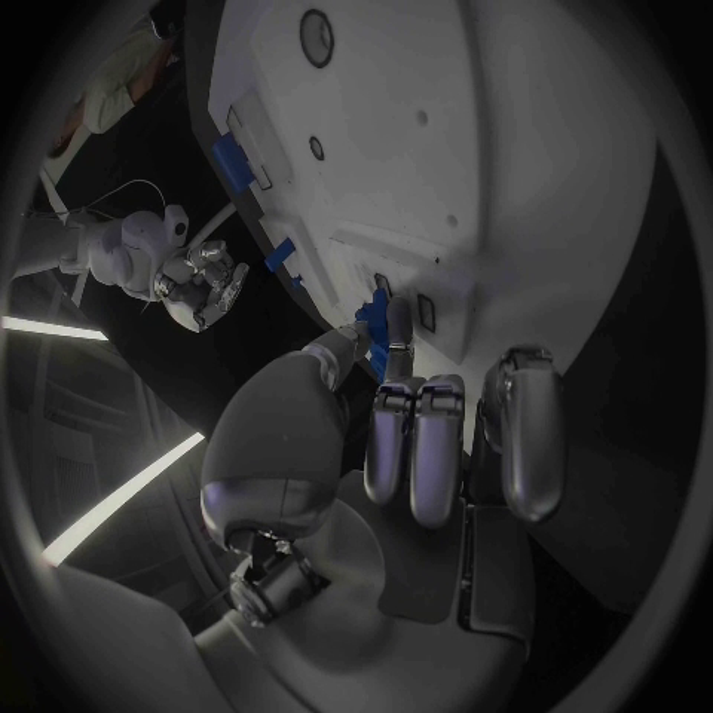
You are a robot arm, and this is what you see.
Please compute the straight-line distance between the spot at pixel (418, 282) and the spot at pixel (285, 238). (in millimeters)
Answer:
175 millimeters.
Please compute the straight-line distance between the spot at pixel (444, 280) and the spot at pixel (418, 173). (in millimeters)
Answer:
42 millimeters.
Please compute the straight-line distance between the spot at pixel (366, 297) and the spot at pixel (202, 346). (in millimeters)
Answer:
837 millimeters.
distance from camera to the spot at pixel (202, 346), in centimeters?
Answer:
68.9 centimeters.
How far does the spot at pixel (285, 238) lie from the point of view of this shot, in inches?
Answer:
8.2 inches.
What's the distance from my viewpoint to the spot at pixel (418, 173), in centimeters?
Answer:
5.3 centimeters.
